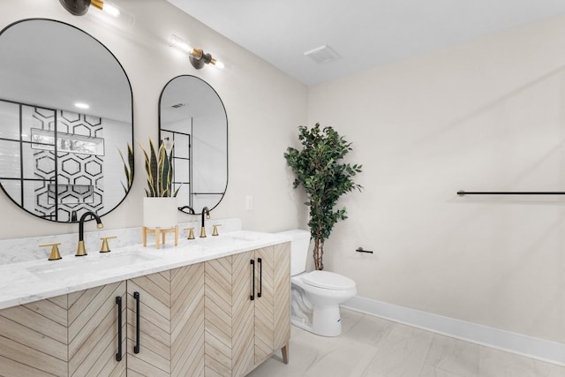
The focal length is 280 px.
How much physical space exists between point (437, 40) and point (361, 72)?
0.72m

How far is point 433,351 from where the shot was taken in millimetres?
2098

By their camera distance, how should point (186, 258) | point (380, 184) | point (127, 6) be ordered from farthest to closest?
point (380, 184)
point (127, 6)
point (186, 258)

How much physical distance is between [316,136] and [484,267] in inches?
71.1

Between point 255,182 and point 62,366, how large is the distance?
1762mm

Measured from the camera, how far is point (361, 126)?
9.38 feet

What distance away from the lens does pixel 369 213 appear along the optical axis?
280cm

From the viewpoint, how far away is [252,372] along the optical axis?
1849mm

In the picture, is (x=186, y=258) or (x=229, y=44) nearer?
(x=186, y=258)

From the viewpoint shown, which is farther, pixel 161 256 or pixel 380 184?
pixel 380 184

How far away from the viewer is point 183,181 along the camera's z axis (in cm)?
192

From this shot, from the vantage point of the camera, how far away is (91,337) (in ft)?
3.30

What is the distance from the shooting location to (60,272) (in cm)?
122

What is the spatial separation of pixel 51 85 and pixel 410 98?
2600mm

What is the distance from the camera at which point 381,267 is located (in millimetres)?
2713

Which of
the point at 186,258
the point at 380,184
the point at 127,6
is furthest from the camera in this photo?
the point at 380,184

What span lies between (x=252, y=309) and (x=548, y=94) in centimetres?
252

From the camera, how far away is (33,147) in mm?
1312

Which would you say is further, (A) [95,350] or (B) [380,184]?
(B) [380,184]

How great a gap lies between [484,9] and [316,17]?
44.3 inches

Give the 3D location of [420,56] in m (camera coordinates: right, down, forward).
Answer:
(1.23, -1.18, 2.52)

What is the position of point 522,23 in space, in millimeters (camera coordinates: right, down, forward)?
(1750, -1206, 2072)

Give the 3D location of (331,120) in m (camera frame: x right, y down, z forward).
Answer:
(0.53, -0.73, 3.04)
